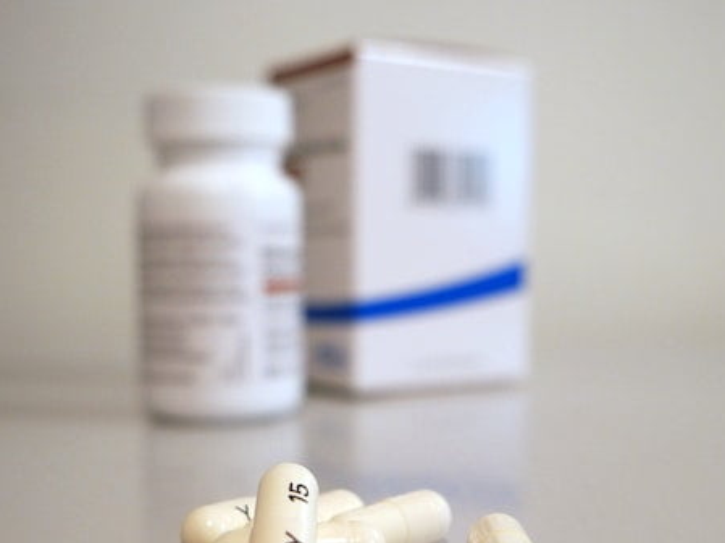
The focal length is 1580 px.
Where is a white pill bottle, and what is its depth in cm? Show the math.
Position in the image: (220, 257)
Opposite edges: (220, 86), (223, 419)
Size in the image = √((223 - 220)² + (419 - 86)²) = 333 px
True size ≈ 7.8 cm
Distance = focal length · true size / size in the image = 1580 · 7.8 / 333 = 37.0 cm
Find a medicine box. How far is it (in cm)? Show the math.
Position in the image: (414, 212)
Opposite edges: (401, 44), (423, 387)
Size in the image = √((423 - 401)² + (387 - 44)²) = 344 px
True size ≈ 9.2 cm
Distance = focal length · true size / size in the image = 1580 · 9.2 / 344 = 42.3 cm
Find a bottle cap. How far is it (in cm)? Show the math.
Position in the image: (220, 115)
Opposite edges: (146, 113), (291, 115)
Size in the image = √((291 - 146)² + (115 - 113)²) = 145 px
True size ≈ 3.4 cm
Distance = focal length · true size / size in the image = 1580 · 3.4 / 145 = 37.0 cm
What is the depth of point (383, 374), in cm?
42.3
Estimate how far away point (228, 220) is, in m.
0.368
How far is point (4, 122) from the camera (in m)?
0.498
